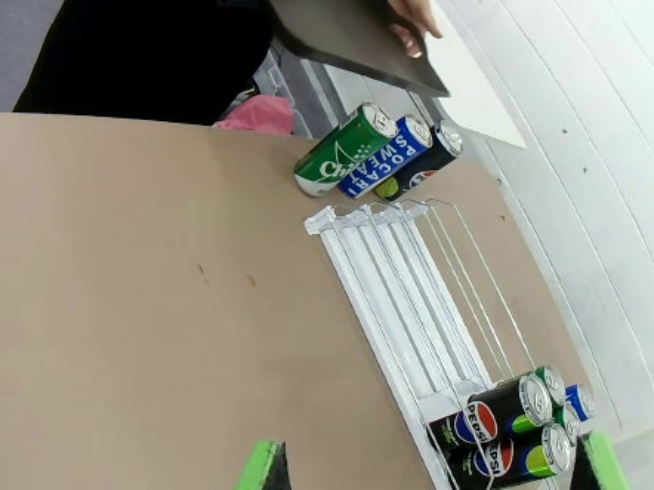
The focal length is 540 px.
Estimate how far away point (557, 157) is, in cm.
189.4
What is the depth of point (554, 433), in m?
0.526
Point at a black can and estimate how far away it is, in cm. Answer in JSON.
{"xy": [446, 150], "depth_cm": 68.9}
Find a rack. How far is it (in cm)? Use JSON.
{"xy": [426, 298], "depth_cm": 72.6}
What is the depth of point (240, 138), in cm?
59.3
